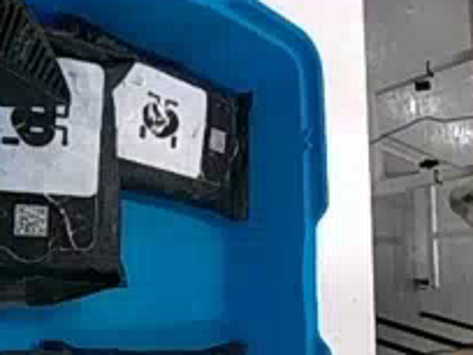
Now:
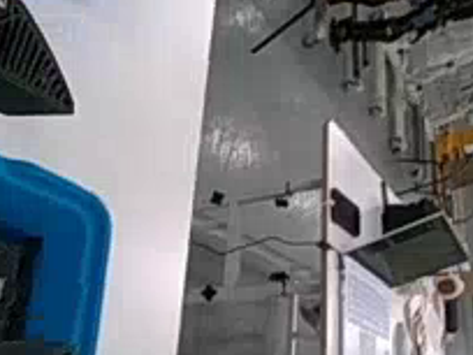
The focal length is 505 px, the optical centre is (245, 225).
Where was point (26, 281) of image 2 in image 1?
[244, 137]
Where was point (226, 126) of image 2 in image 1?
hidden
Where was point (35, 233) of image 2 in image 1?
[244, 89]
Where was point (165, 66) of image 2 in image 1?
out of view
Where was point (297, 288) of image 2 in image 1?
[449, 174]
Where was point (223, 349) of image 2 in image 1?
hidden
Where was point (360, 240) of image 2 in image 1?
out of view
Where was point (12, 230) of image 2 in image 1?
[220, 87]
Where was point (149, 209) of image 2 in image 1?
[327, 72]
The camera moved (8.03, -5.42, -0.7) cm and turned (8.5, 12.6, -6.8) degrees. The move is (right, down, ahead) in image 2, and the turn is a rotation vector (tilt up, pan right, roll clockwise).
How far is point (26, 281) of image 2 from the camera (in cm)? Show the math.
Same point in image 1: (244, 137)
Lens distortion: small
Without the rotation = (244, 137) rotated by (-8.5, -12.6, 6.8) degrees = (138, 206)
Disparity in x = 138 - 26 = 112 px
Pixels from centre = 138 - 245 = -107 px
Depth = (focal length × move right - pixels from centre × move ahead) / disparity = (505 × 8.03 - (-107) × (-0.7)) / 112 = (4055.15 - 74.9) / 112 = 3980.25 / 112 = 35.5 cm
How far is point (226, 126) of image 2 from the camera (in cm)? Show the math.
Same point in image 1: hidden, so can't triangulate
Estimated depth ≈ 214.5 cm
